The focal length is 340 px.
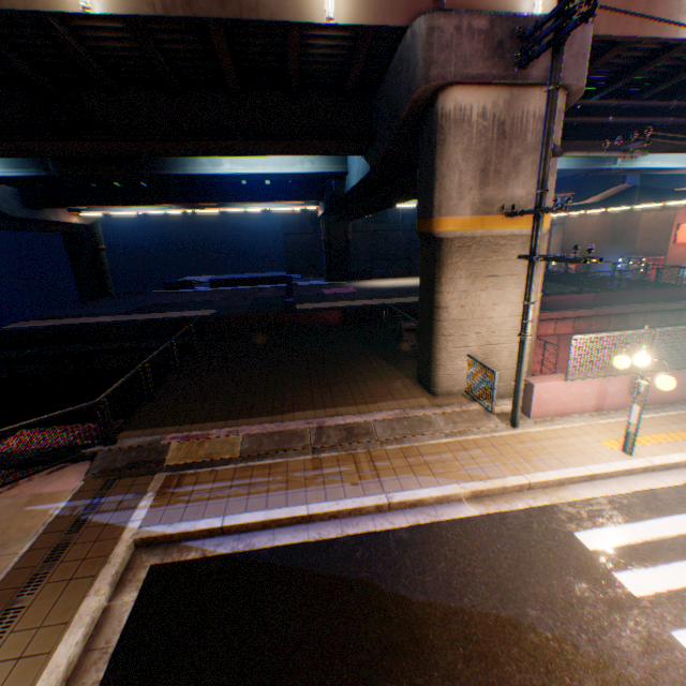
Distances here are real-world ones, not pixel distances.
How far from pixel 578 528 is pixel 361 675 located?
4278mm

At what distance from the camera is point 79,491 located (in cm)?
692

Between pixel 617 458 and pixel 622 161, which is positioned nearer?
pixel 617 458

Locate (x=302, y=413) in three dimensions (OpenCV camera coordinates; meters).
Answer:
(-1.10, 1.91, 9.35)

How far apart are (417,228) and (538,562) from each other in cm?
806

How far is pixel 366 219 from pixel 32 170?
130 feet

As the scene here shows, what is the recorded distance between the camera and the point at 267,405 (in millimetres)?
9867

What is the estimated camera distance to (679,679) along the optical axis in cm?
385

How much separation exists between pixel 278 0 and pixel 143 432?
10474 mm

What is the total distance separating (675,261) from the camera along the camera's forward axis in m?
29.7

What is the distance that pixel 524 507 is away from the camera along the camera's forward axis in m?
6.34

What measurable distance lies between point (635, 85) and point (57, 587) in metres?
20.4

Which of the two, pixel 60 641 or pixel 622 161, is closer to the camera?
pixel 60 641

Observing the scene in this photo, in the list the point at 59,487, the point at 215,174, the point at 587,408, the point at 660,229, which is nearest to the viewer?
the point at 59,487

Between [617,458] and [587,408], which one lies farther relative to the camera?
[587,408]

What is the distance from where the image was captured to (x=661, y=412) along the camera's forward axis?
29.6 feet

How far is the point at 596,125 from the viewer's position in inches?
497

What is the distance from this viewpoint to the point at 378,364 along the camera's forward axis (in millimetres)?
12719

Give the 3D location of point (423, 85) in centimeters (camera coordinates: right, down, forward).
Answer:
(183, -582, 775)

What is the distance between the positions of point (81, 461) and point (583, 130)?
61.7ft

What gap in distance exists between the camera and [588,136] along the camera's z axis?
12695 millimetres

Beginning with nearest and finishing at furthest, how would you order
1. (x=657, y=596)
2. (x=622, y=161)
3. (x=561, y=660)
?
(x=561, y=660)
(x=657, y=596)
(x=622, y=161)

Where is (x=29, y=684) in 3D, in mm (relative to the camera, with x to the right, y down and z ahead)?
(-3524, 3837, 3855)
